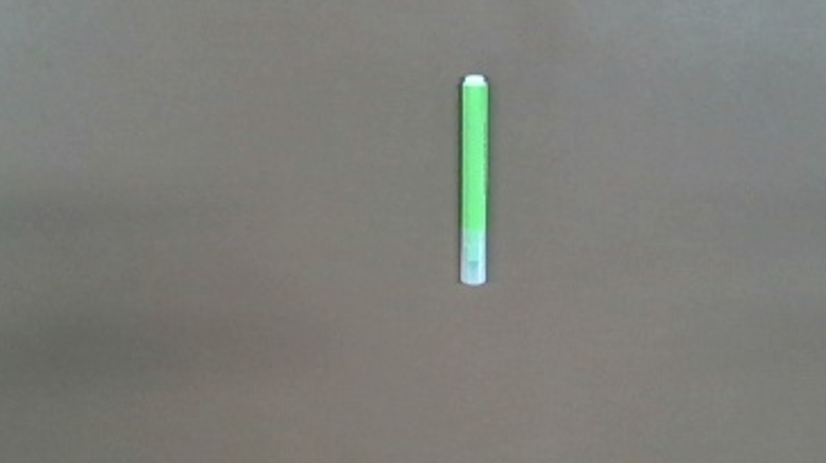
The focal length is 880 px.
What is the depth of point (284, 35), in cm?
54.7
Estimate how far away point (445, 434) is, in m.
0.582
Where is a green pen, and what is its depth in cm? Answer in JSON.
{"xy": [475, 87], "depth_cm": 54.7}
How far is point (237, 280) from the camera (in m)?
0.567
